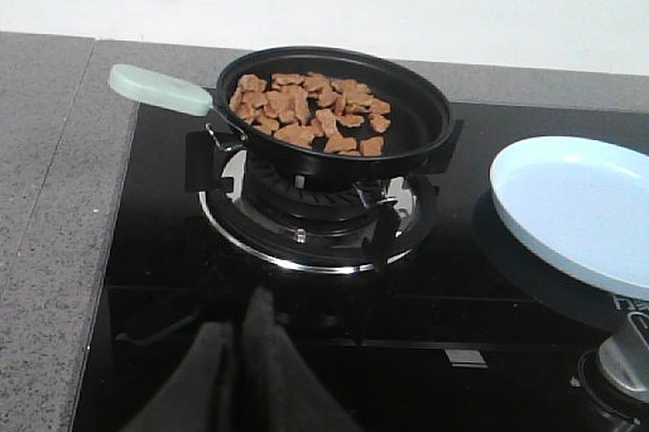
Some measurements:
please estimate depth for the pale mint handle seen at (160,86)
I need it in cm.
Approximately 36.1 cm.
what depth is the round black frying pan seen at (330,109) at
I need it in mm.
Approximately 456 mm.
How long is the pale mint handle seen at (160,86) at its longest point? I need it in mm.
Approximately 63 mm.
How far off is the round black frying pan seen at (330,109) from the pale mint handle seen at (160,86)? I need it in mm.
Approximately 146 mm.
